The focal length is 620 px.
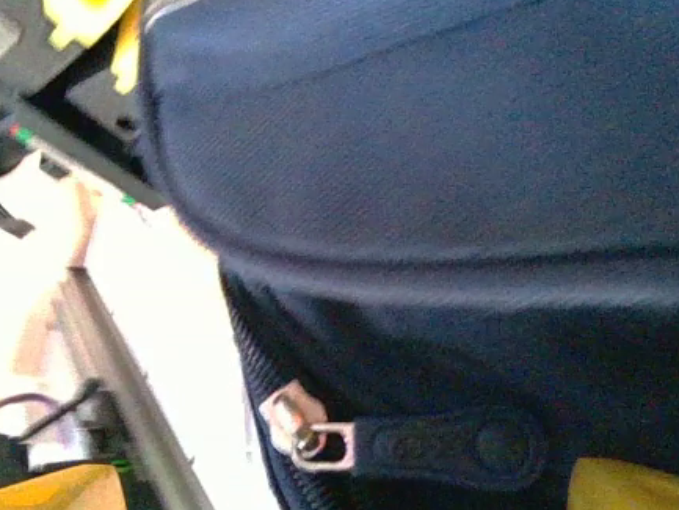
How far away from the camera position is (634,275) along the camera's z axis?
0.230 ft

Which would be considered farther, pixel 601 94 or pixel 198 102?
pixel 198 102

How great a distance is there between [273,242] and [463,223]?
1.11 inches

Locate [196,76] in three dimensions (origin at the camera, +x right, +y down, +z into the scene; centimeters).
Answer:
(-2.5, -3.1, 10.7)

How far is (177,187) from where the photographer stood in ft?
0.33

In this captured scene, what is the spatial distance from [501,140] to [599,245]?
18 millimetres

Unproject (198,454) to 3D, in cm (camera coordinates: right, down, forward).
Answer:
(-9.2, 12.9, 39.7)

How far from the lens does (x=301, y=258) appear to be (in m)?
0.09

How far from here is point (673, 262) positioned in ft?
0.22

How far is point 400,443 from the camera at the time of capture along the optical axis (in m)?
0.10

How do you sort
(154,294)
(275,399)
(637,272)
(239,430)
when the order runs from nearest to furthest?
(637,272) → (275,399) → (239,430) → (154,294)

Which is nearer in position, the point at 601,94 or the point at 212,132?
the point at 601,94

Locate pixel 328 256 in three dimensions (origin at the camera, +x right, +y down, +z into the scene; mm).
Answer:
(-2, 0, 87)

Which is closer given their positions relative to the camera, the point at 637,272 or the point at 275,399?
the point at 637,272

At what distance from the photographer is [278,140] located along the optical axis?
96 millimetres

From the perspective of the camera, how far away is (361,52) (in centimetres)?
9.3

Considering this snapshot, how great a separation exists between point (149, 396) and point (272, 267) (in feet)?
1.37

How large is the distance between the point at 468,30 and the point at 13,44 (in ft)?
0.32

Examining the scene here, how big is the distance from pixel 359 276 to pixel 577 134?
0.03 m

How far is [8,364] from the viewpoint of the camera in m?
0.71

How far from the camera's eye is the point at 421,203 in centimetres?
8.3

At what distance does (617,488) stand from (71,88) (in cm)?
13.8

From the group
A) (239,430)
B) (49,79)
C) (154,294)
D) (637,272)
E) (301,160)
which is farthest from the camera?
(154,294)
